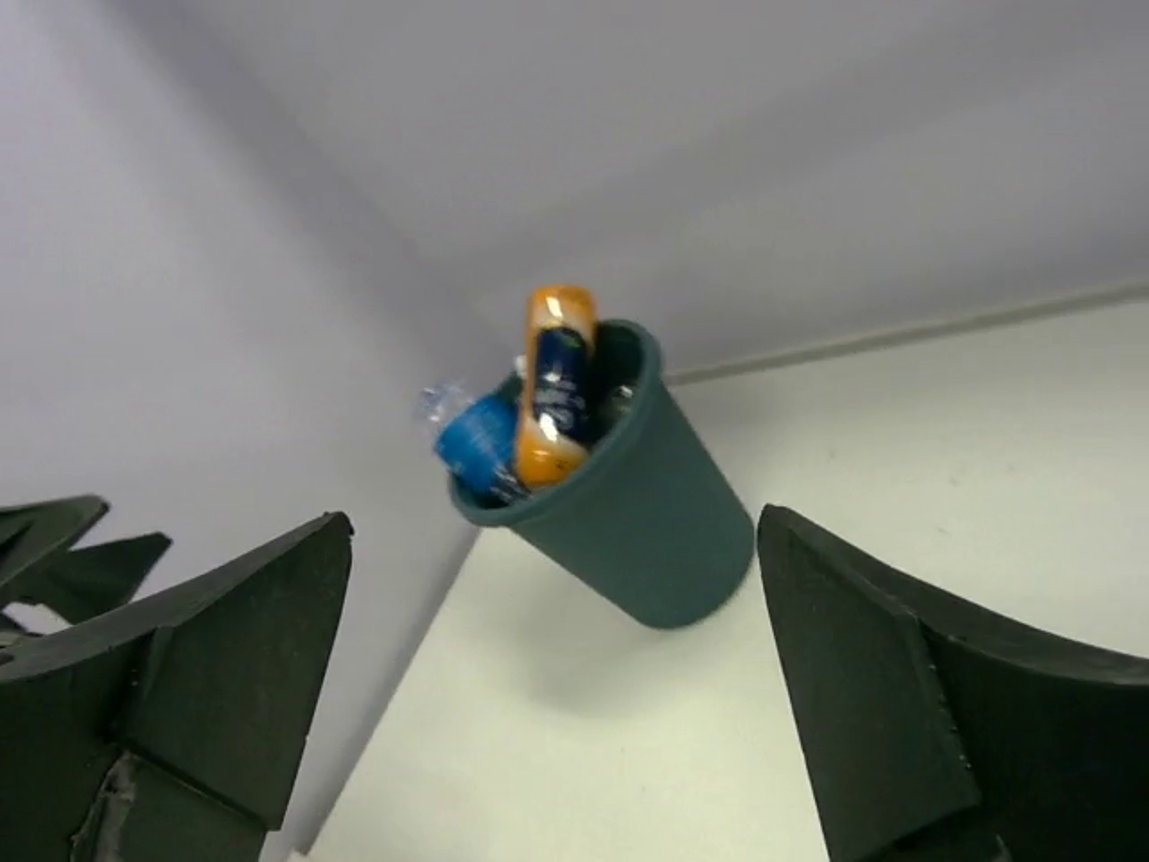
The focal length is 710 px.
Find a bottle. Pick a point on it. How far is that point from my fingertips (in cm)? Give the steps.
Where the fingertips would meet: pixel (553, 528), depth ≈ 14.9 cm
Bottle: pixel (552, 440), depth ≈ 57.0 cm
Forward = object depth − fingertip depth = 57.0 − 14.9 = 42.1 cm
Right of the fingertips ≈ -1.6 cm
Down from the fingertips ≈ -1.5 cm
Straight-line distance = √(forward² + right² + down²) = √(42.1² + (-1.6)² + (-1.5)²) = 42.2 cm
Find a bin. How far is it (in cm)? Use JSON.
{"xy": [649, 525], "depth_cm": 58.3}
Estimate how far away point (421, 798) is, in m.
0.747
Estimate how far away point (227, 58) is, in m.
0.829
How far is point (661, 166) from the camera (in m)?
0.761
